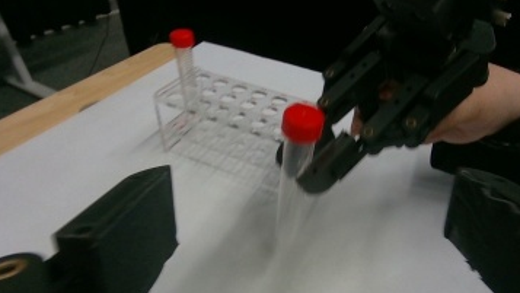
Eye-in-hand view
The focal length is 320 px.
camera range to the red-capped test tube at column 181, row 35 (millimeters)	301
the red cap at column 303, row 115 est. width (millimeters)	20
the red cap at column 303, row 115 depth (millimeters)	159
